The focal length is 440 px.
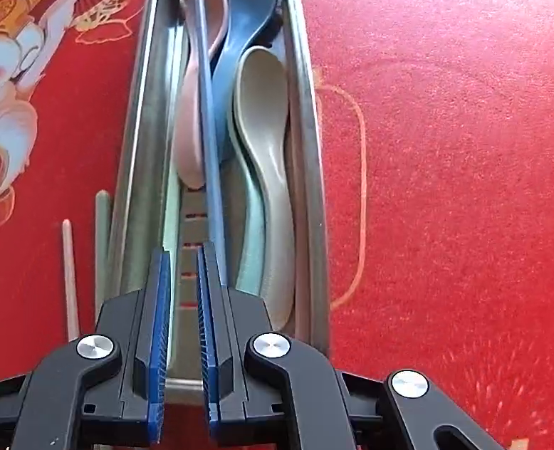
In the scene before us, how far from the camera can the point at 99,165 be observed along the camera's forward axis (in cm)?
25.3

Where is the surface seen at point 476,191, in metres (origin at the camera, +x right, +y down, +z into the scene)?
(0.108, -0.014, 0.220)

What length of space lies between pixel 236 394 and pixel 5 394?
4.4 cm

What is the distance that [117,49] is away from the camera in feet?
0.93

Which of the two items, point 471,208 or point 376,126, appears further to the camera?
point 376,126

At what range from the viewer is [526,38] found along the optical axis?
0.801ft

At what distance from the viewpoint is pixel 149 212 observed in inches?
8.53

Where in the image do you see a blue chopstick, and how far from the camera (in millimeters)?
(208, 127), 227 millimeters

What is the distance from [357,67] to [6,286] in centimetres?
25.5

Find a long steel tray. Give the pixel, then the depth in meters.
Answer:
(305, 112), 0.200 meters

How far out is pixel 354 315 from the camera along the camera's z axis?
209 millimetres

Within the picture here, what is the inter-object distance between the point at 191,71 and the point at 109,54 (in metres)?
0.09

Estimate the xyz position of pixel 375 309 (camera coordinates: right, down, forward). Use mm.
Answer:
(49, 41, 208)

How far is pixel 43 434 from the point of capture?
0.06 m

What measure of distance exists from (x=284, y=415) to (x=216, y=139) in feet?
0.58

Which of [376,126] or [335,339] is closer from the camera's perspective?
[335,339]

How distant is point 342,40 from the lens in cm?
26.1

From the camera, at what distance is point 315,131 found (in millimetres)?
196

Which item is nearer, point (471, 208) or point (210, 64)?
point (471, 208)
